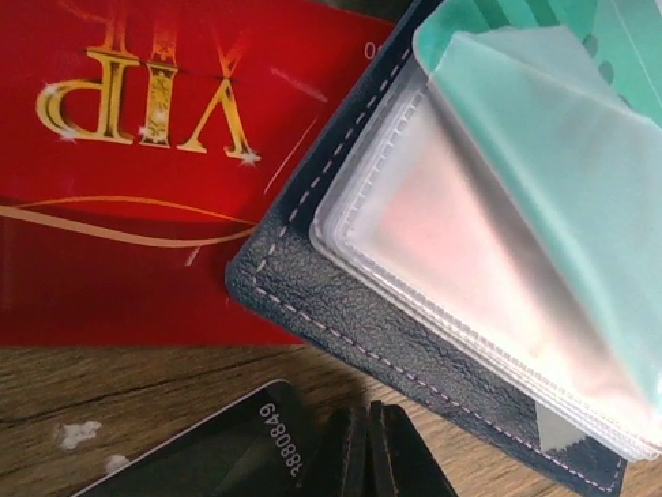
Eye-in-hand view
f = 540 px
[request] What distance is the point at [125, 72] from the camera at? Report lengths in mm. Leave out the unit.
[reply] 73
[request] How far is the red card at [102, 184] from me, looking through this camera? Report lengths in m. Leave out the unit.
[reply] 0.075
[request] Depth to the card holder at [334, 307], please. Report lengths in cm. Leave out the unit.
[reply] 8.4
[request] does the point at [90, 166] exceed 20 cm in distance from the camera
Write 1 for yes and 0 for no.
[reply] 0
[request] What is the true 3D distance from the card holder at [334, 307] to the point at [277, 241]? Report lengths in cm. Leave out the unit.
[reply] 1.4
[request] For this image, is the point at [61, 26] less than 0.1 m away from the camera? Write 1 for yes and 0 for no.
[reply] 1
